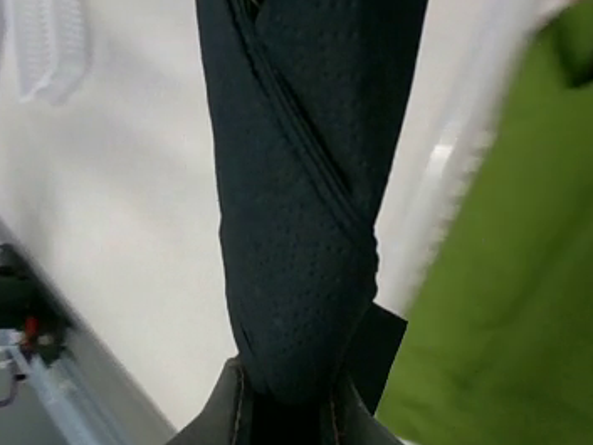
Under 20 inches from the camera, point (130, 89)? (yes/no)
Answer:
No
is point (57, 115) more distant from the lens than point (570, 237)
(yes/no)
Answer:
Yes
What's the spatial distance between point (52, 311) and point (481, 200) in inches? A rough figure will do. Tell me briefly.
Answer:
Estimated: 23 inches.
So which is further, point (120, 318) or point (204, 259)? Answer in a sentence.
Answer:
My answer is point (120, 318).
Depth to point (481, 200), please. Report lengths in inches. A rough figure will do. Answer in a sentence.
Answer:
It's about 10 inches away.
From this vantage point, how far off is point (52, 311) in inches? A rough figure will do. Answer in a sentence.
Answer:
It's about 28 inches away.
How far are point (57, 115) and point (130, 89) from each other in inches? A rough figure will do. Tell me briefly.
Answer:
Just about 6 inches.
